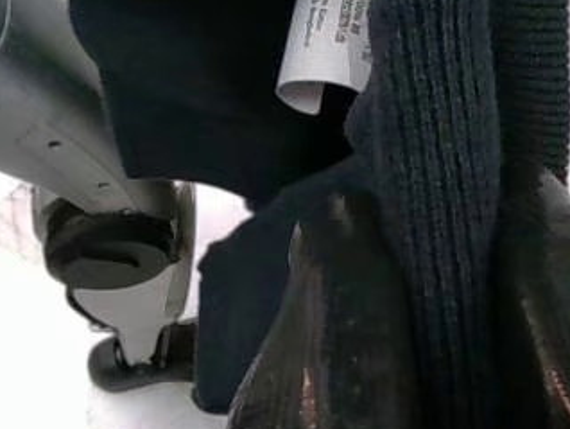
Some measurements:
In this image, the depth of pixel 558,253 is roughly 2.5 inches.
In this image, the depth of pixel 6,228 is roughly 32.9 inches.
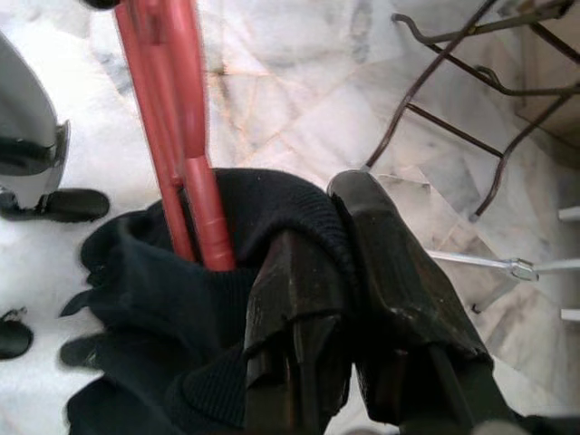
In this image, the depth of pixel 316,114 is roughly 39.1 inches.
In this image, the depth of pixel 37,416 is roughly 24.9 inches.
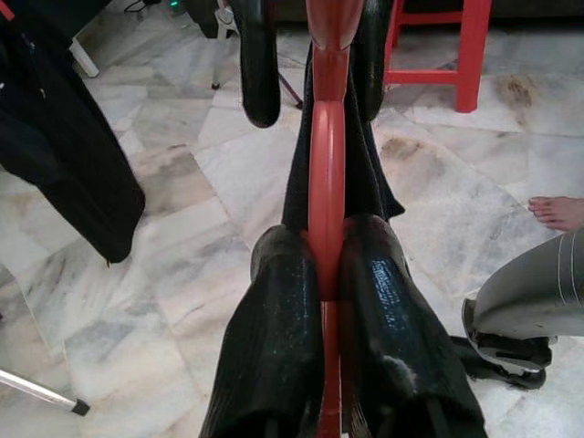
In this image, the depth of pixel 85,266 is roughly 41.2 inches.
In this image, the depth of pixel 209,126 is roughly 50.5 inches.
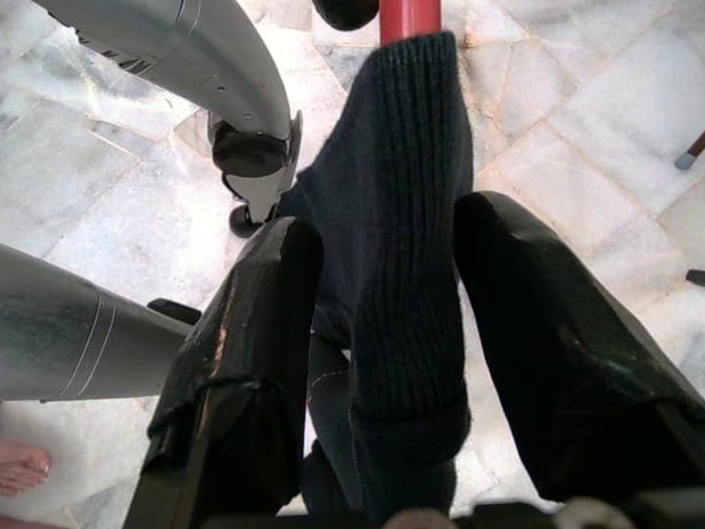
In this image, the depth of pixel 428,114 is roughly 2.6 inches.
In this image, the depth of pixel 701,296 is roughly 31.9 inches.
